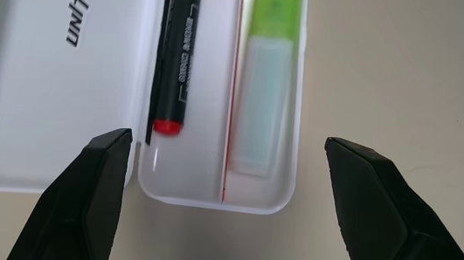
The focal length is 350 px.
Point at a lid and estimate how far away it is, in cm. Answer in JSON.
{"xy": [66, 38], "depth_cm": 17.0}
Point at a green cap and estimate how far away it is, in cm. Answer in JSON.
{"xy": [276, 13], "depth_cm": 20.0}
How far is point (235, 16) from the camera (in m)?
0.21
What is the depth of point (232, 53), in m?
0.21
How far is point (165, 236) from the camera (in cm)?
19.6
